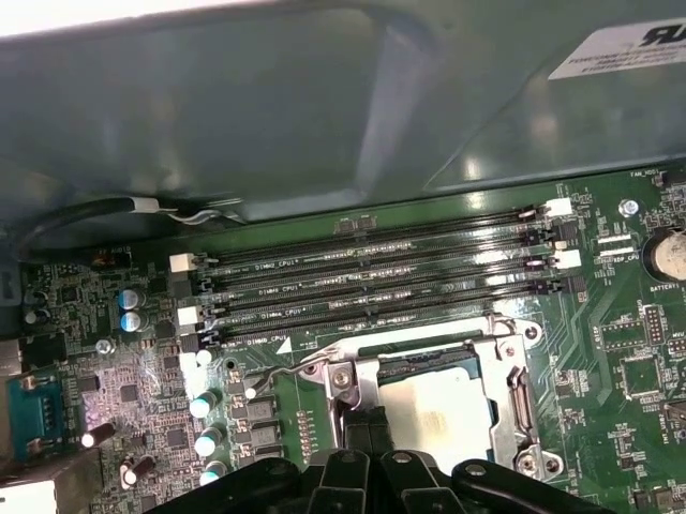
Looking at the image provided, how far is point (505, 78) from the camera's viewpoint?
0.258 feet

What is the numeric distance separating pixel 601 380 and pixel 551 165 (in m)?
0.095

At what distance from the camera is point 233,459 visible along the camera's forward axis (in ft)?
0.569

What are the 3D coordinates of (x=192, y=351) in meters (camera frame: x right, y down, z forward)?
(-0.056, 0.034, 0.159)

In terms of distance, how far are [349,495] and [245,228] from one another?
119mm

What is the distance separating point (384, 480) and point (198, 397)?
0.312ft

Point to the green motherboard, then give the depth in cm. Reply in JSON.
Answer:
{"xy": [617, 369], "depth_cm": 18.0}

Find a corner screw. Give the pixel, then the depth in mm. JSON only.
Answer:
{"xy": [342, 374], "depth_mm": 171}

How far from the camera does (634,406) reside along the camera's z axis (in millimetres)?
179

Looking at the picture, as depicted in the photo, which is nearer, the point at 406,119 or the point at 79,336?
the point at 406,119

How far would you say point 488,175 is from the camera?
15.9cm

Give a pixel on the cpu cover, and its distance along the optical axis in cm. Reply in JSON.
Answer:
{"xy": [517, 403], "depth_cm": 17.3}

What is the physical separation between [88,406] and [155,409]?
0.091ft

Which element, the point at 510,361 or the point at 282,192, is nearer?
the point at 282,192

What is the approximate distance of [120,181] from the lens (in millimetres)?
113

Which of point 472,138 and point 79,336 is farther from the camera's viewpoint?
point 79,336

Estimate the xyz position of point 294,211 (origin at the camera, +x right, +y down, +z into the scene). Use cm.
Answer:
(-1.9, -2.0, 17.4)

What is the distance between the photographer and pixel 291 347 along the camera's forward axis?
0.579 feet

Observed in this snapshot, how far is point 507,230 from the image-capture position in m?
0.179

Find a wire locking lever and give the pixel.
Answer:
(280,372)

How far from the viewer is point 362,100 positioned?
8.2 centimetres
